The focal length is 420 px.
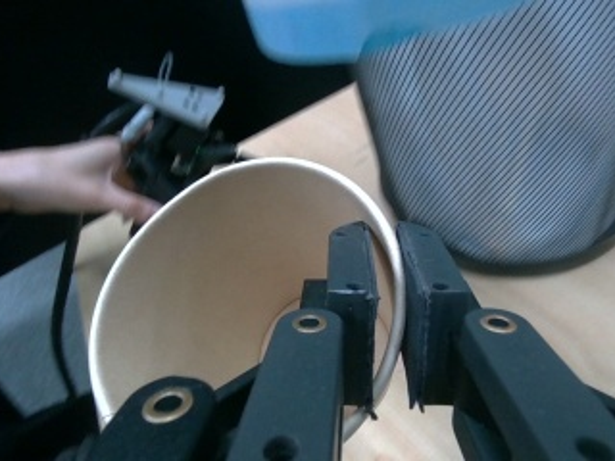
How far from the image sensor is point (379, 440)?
0.227 metres

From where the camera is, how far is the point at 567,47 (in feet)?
0.548

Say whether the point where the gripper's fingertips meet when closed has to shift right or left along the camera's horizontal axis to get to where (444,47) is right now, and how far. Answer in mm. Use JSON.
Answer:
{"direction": "right", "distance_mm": 43}

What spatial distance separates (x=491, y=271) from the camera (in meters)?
0.280

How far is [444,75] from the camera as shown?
194 mm

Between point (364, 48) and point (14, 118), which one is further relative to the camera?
point (14, 118)

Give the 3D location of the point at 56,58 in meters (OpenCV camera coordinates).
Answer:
(-0.596, -0.412, 1.051)

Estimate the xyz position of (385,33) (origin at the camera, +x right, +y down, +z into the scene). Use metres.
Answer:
(0.029, -0.073, 0.152)

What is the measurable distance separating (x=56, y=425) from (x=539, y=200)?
427mm

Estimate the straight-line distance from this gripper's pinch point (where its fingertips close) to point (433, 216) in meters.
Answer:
0.179

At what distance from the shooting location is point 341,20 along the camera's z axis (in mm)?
155

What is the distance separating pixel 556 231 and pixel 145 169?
0.308 m

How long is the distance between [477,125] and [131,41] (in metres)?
1.176

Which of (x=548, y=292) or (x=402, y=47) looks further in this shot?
(x=548, y=292)

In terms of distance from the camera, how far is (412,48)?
19.4 centimetres

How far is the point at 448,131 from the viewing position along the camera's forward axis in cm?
21.6

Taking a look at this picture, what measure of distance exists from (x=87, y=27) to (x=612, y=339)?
1.242 metres

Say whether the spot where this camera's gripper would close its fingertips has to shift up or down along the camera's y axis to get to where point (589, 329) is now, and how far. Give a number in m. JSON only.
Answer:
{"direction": "down", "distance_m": 0.052}

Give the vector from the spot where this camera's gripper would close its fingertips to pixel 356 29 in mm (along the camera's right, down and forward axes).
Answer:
(0, -82, 44)

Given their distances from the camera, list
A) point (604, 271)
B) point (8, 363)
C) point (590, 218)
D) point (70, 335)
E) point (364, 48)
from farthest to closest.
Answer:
point (8, 363) → point (70, 335) → point (604, 271) → point (590, 218) → point (364, 48)

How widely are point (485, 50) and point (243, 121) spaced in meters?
1.288

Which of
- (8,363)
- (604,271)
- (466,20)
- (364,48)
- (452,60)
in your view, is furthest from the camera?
(8,363)

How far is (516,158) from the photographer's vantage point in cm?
21.2

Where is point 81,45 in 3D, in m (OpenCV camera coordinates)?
(-0.552, -0.458, 1.076)

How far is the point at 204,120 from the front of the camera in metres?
0.345

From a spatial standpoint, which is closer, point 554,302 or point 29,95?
point 554,302

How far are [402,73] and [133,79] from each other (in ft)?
0.687
